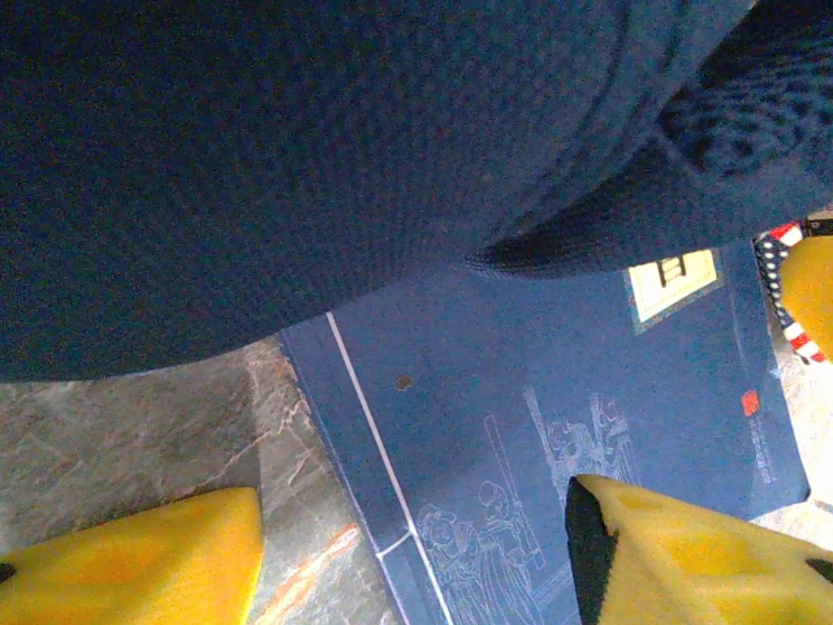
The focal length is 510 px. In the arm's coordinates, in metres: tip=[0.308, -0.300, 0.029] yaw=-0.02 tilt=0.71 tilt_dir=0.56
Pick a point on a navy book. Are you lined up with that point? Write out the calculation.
Navy book: at (464, 389)
Spot straight below the gripper: (379, 479)
Offset right in the picture ~ 0.021 m
Offset up in the picture ~ 0.016 m
Picture right, in the arm's axes = (cos(yaw), sin(yaw)) = (cos(-0.02), sin(-0.02)) = (1.000, -0.020)
Picture up, in the arm's axes = (-sin(yaw), cos(yaw)) = (0.020, 1.000)
Move = offset right * picture right + offset up * picture up = 0.021 * (1.000, -0.020) + 0.016 * (0.020, 1.000) = (0.021, 0.016) m
Goal = tip + move = (0.308, -0.300) + (0.021, 0.016) = (0.329, -0.284) m
Length of the move = sqrt(0.021**2 + 0.016**2) = 0.026 m
Lined up (within 0.02 m)? 0.026 >= 0.02, so no
